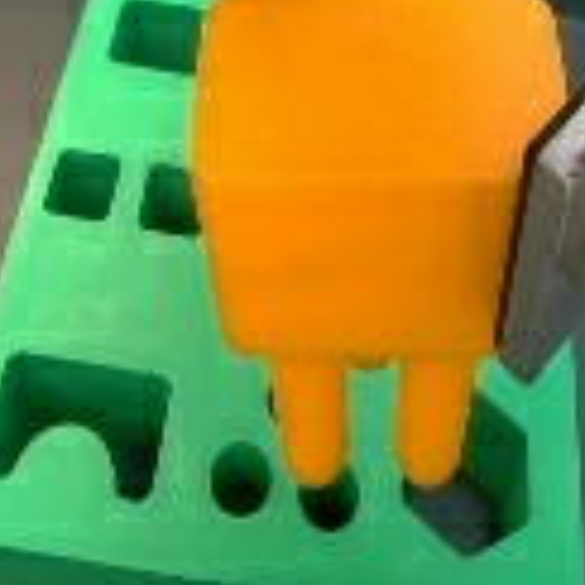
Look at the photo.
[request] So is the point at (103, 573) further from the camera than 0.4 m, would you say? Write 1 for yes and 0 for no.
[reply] 0
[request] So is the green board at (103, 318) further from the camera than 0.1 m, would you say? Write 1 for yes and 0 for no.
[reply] 1
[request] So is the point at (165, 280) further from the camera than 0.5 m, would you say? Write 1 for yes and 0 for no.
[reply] 0
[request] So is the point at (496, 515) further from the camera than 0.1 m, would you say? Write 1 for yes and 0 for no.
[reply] 1
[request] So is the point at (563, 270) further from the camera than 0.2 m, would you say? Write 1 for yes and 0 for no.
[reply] 0
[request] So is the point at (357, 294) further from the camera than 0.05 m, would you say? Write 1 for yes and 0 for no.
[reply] 1
